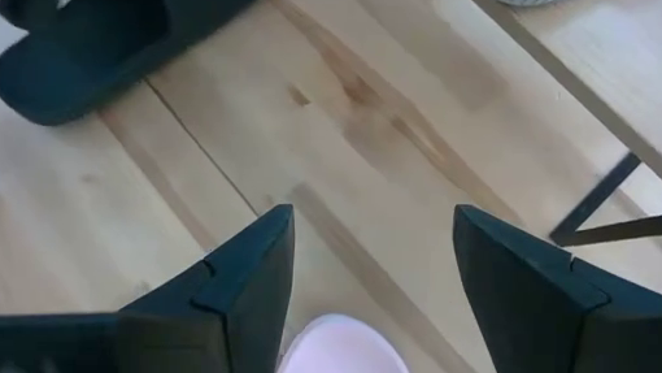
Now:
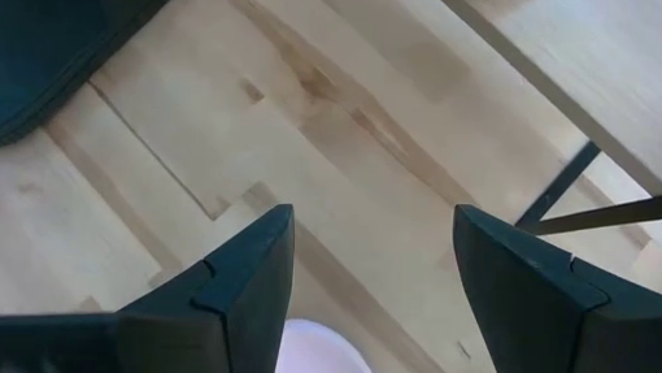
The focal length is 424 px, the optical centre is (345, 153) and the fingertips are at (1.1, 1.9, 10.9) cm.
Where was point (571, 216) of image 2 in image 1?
[605, 227]
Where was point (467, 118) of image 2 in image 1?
[504, 129]
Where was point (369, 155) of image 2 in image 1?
[407, 160]
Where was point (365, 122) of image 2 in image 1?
[404, 129]
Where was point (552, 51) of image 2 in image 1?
[595, 66]
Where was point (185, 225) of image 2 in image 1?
[234, 222]
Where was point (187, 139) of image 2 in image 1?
[237, 140]
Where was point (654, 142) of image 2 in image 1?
out of view
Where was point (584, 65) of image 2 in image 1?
[628, 81]
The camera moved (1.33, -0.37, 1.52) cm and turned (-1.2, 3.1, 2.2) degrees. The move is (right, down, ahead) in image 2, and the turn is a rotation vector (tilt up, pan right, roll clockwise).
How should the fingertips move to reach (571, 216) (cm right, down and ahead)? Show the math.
Match in image 1: (605, 227)
Lens distortion: small
Corrected for the turn = (605, 227) rotated by (1.2, -3.1, -2.2) degrees = (576, 206)
Shift in y = 206 - 216 = -10 px
Pixels from centre = 206 - 153 = 53 px
Depth = (focal length * move down - pixels from centre * move ahead) / shift = (424 * (-0.37) - 53 * 1.52) / (-10) = (-156.88 - 80.56) / (-10) = -237.44 / (-10) = 23.7 cm
Right of the camera ≈ 12.8 cm
Down from the camera ≈ 3.6 cm
Offset = (right, down, depth) - fingertips = (12.8, 3.6, 23.7) - (1.1, 1.9, 10.9) = (11.7, 1.7, 12.8) cm
If I closed now, would that point be between the fingertips? no
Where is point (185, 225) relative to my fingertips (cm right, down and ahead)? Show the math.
Match in image 1: (234, 222)
Lens distortion: small
Corrected for the turn = (234, 222) rotated by (1.2, -3.1, -2.2) degrees = (212, 219)
Shift in x = 212 - 185 = 27 px
Pixels from centre = 212 - 345 = -133 px
Depth = (focal length * move right - pixels from centre * move ahead) / shift = (424 * 1.33 - (-133) * 1.52) / 27 = (563.92 - (-202.16)) / 27 = 766.08 / 27 = 28.4 cm
Right of the camera = (x - centre x) * depth / focal length = (185 - 345) * 28.4 / 424 = -10.7 cm
Down from the camera = (y - centre y) * depth / focal length = (225 - 153) * 28.4 / 424 = 4.8 cm
Offset = (right, down, depth) - fingertips = (-10.7, 4.8, 28.4) - (1.1, 1.9, 10.9) = (-11.8, 2.9, 17.5) cm
If I closed now, would that point be between the fingertips? no
